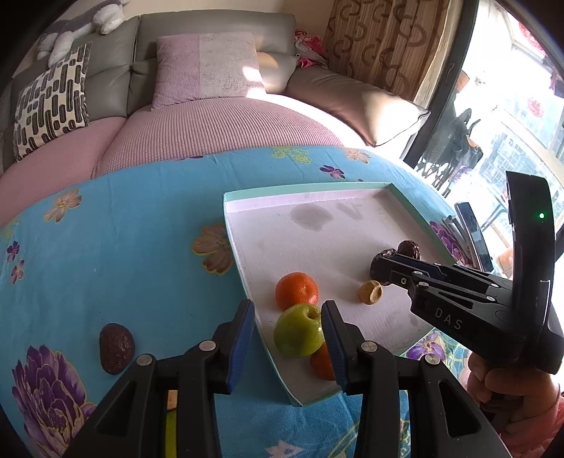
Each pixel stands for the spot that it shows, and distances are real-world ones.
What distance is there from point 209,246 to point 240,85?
2.163ft

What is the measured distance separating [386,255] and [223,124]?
44.7 cm

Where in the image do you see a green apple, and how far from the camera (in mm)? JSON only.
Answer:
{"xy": [297, 329], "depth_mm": 146}

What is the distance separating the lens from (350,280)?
0.236 m

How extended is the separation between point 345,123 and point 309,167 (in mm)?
410

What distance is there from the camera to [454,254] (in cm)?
30.8

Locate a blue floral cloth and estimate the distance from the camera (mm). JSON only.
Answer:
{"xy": [116, 247], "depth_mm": 200}

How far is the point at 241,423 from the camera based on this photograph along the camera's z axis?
12.9 centimetres

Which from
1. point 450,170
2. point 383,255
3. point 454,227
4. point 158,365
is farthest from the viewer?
point 450,170

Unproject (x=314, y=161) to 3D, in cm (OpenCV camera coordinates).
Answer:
(5.6, -16.8, 39.4)

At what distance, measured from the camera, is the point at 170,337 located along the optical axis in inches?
6.33

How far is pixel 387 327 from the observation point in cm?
20.7

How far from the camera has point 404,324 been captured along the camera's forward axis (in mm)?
212

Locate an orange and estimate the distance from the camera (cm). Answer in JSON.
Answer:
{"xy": [297, 291], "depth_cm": 17.9}

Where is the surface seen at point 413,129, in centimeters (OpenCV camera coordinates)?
(44.5, -41.5, 57.5)

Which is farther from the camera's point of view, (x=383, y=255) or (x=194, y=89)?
(x=194, y=89)

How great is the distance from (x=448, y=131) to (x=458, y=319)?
1409 millimetres

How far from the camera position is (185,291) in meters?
0.193

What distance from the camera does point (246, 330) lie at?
0.095m

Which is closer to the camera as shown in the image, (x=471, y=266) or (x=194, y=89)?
(x=471, y=266)
